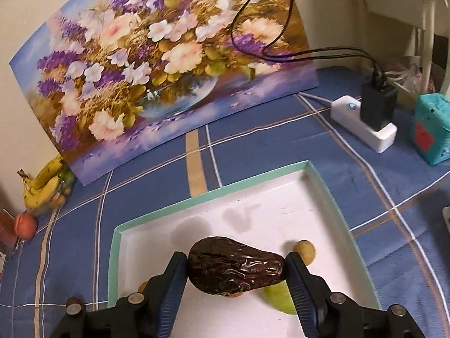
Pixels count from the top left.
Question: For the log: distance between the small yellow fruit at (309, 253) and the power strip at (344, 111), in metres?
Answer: Straight line: 0.239 metres.

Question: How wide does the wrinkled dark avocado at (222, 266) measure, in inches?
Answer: I'd say 1.1 inches.

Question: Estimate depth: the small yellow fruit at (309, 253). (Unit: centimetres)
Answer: 20.3 centimetres or so.

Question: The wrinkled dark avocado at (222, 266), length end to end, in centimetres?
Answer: My estimate is 5.1 centimetres.

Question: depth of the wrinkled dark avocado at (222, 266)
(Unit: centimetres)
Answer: The wrinkled dark avocado at (222, 266) sits about 10.7 centimetres away.

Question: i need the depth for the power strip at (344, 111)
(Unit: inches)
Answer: Maybe 11.6 inches.

